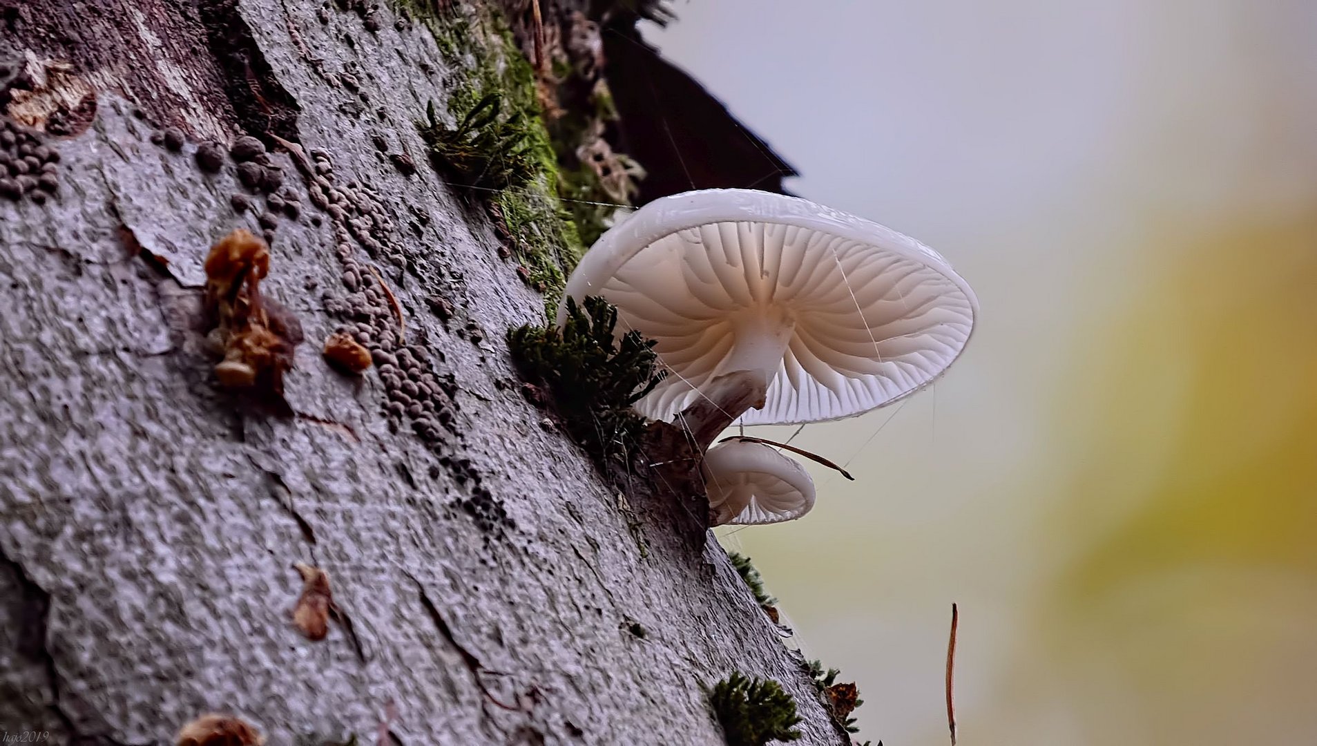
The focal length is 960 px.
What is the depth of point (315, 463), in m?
0.082
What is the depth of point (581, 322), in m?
0.118
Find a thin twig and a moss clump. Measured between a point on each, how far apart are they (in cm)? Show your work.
Thin twig: at (792, 450), depth ≈ 14.7 cm
Moss clump: at (590, 373), depth ≈ 11.6 cm
Gap in the image plane ≈ 3.1 cm
Depth gap = 14.7 - 11.6 = 3.1 cm
Distance = √(gap in the image plane² + depth gap²) = √(3.1² + 3.1²) = 4.4 cm
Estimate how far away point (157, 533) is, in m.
0.071
